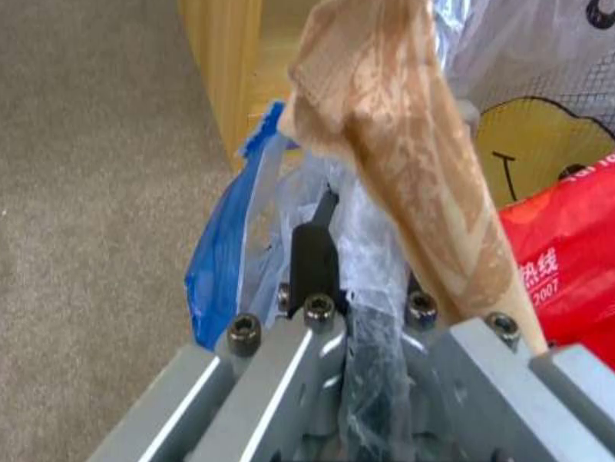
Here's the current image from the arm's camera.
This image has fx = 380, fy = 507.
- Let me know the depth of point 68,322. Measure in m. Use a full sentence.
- The distance between the lens and point 68,322 is 0.462 m.
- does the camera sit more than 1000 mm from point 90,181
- no
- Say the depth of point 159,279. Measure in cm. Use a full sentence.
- The z-distance from the camera to point 159,279 is 51.5 cm.
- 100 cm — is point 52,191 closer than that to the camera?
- yes
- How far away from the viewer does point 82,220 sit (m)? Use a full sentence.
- Measured from the camera, point 82,220 is 0.528 m away.
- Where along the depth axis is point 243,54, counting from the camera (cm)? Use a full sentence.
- The distance from the camera to point 243,54 is 51.4 cm.
